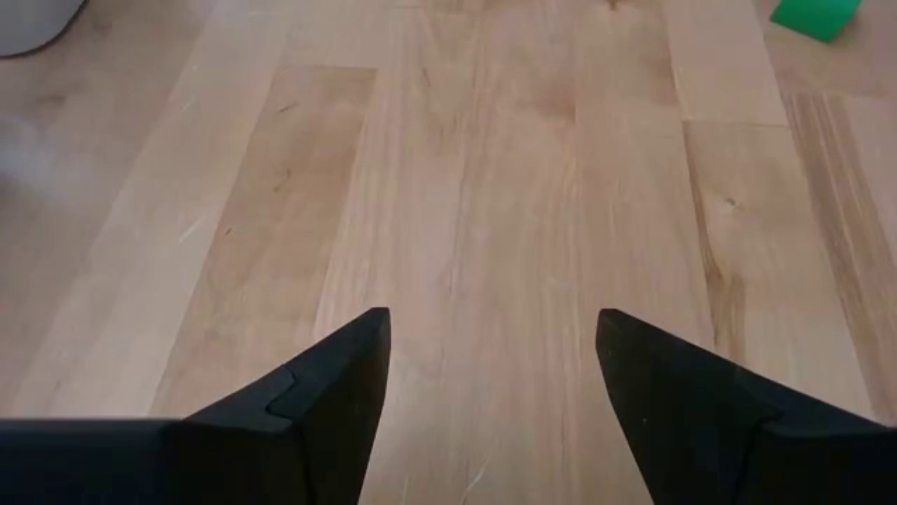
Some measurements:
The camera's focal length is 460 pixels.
whats the distance to the green block from the gripper fingers
Answer in a sentence. Distance is 0.240 metres.
